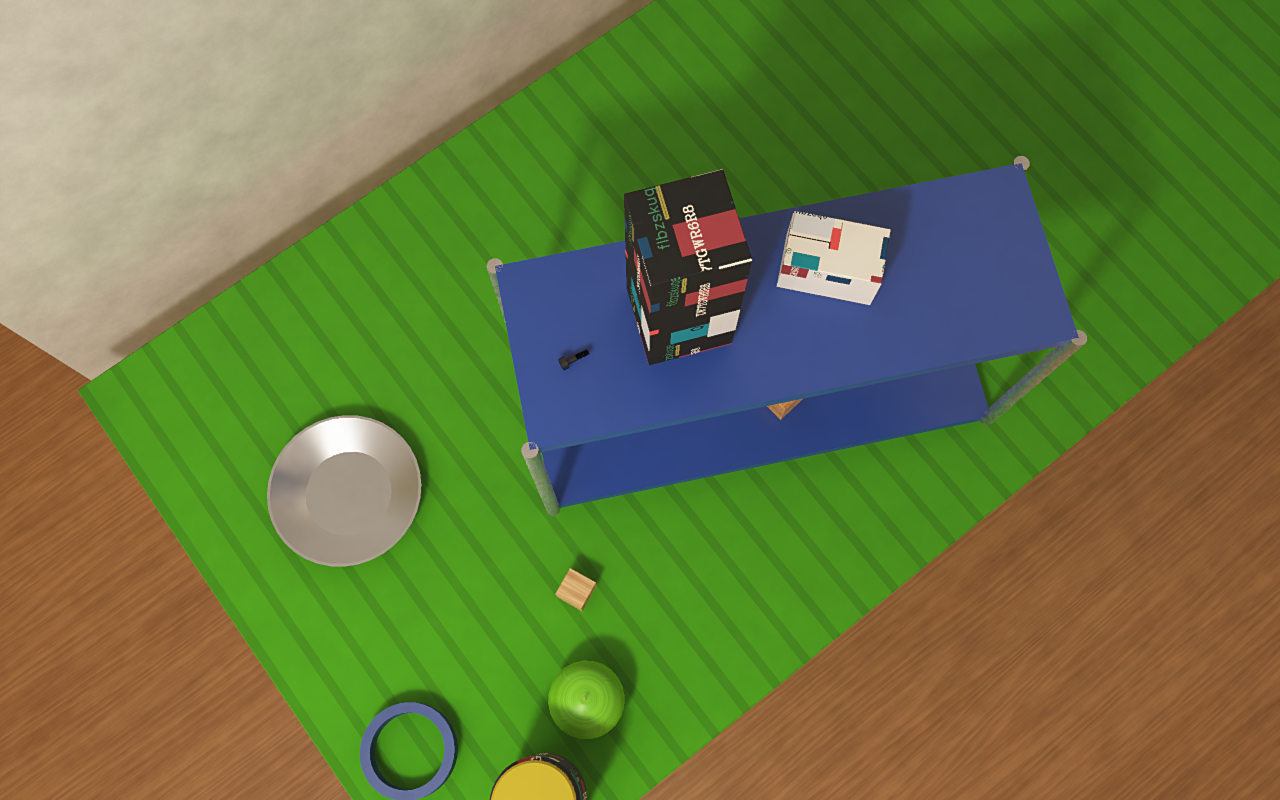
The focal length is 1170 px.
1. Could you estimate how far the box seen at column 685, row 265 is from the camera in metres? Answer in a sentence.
The depth at the box seen at column 685, row 265 is 0.84 m.
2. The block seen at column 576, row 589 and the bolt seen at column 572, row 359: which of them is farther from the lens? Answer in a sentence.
From the camera's viewpoint, the farther of the block seen at column 576, row 589 and the bolt seen at column 572, row 359 is the block.
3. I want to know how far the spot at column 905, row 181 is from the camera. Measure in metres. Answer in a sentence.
Along the camera's viewing axis, the spot at column 905, row 181 is 1.39 m out.
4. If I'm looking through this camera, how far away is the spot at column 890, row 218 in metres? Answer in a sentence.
The distance from the camera to the spot at column 890, row 218 is 1.06 m.
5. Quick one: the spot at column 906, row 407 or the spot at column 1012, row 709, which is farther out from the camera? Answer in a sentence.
In this photo, of the spot at column 1012, row 709 and the spot at column 906, row 407, the more distant one is the spot at column 1012, row 709.
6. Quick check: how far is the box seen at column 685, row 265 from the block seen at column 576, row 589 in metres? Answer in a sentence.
A string stretched from the box seen at column 685, row 265 to the block seen at column 576, row 589 would measure 0.50 m.
